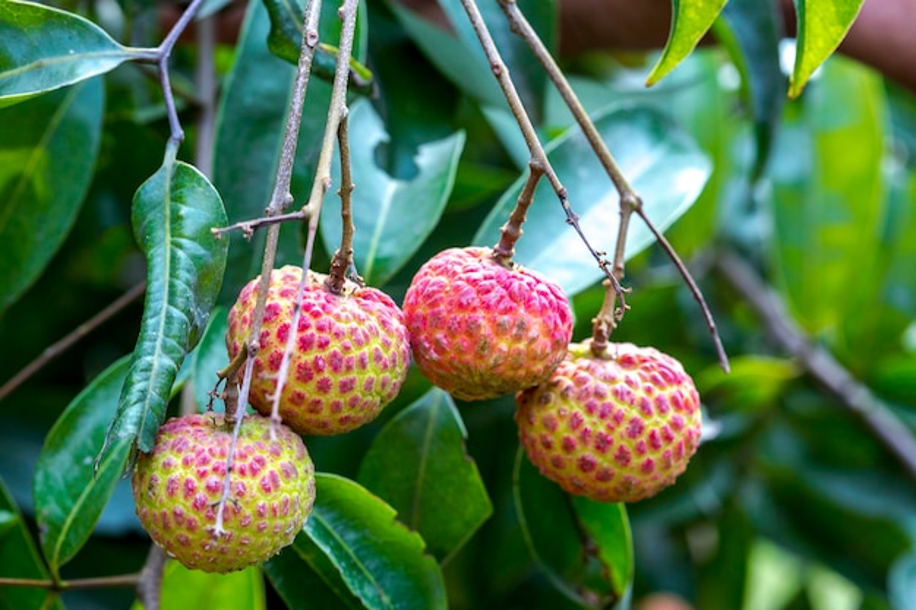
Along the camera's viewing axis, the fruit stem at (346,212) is 0.303 m out.
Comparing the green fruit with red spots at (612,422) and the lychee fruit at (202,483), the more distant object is the green fruit with red spots.
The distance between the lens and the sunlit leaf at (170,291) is 0.298 m.
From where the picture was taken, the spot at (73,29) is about 0.334 m away.
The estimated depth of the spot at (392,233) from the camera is 0.401 m.
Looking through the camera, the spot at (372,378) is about 0.308 m away.
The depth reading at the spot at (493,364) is 0.321 m.
